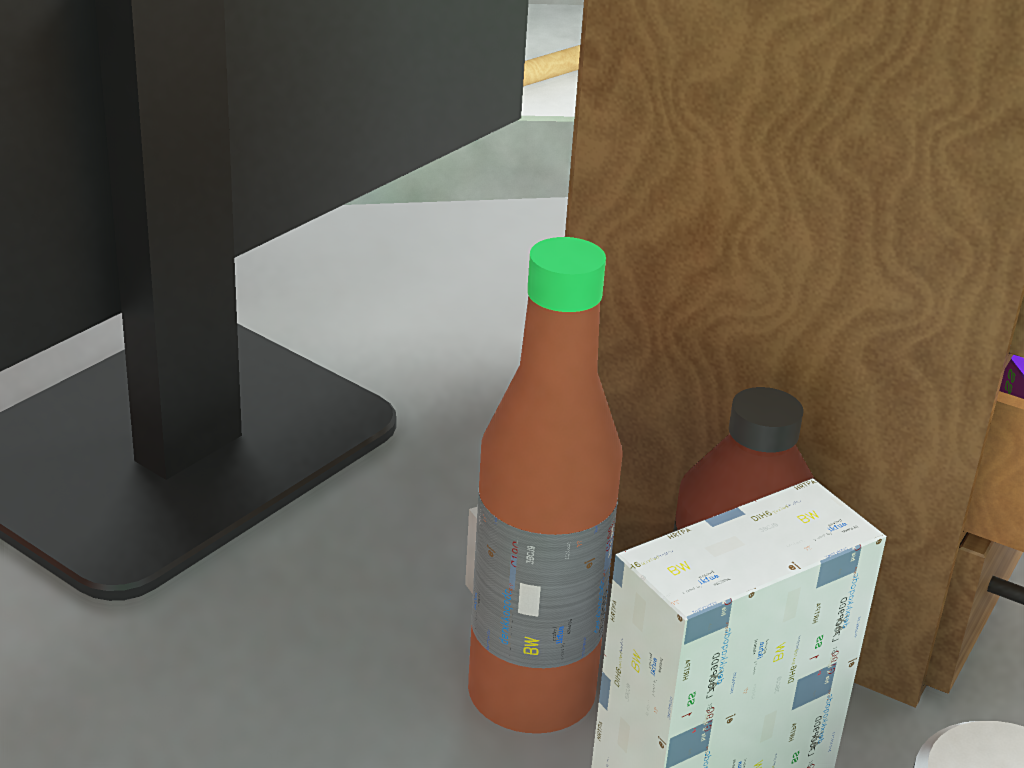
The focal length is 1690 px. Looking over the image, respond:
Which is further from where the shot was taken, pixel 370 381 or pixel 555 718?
pixel 370 381

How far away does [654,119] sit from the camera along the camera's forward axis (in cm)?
71.8

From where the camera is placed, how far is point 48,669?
78.3cm

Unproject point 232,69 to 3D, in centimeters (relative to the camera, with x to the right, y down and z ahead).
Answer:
(-14.1, -15.9, 85.2)

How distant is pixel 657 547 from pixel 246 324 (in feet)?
1.674

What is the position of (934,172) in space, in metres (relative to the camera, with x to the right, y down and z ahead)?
(0.166, -0.083, 0.665)

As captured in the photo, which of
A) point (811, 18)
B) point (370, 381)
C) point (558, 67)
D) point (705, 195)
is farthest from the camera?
point (558, 67)

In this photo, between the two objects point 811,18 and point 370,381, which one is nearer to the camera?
point 811,18

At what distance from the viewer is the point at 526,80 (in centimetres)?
174.4

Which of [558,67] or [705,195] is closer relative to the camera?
[705,195]

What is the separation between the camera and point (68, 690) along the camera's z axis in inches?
30.43

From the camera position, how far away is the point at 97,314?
84.2cm

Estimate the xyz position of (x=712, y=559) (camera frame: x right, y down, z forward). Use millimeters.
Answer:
(70, 61, 588)

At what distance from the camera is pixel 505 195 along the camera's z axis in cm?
209.4

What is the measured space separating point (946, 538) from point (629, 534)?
0.163m

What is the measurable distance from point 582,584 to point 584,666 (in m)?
0.051

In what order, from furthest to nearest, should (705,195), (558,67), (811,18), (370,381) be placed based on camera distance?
(558,67), (370,381), (705,195), (811,18)

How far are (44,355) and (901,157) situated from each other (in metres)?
0.551

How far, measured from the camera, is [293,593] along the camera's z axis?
83.7 centimetres

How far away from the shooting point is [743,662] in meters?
0.594

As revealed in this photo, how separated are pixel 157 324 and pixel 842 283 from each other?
342 millimetres

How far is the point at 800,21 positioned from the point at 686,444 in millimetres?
215

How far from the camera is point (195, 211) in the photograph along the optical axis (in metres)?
0.831
